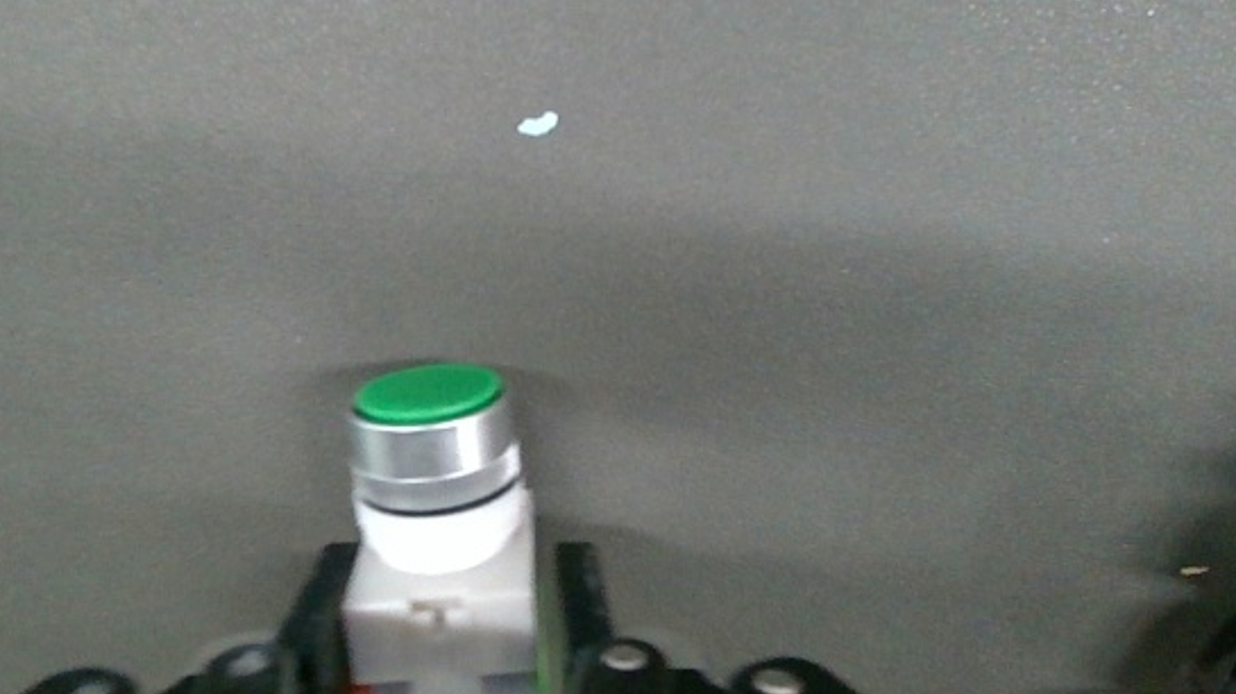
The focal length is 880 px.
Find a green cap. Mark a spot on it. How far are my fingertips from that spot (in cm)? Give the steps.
Where the fingertips would meet: pixel (462, 632), depth: about 16.4 cm
Green cap: pixel (447, 391), depth: about 14.5 cm
Forward = object depth - fingertip depth = 14.5 - 16.4 = -1.9 cm
Right of the fingertips: about -0.1 cm
Down from the fingertips: about -4.7 cm
Total distance = sqrt(forward^2 + right^2 + down^2) = sqrt((-1.9)^2 + (-0.1)^2 + (-4.7)^2) = 5.1 cm
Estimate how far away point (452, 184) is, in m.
0.15
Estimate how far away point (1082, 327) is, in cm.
15.8
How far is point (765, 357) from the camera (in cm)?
16.0
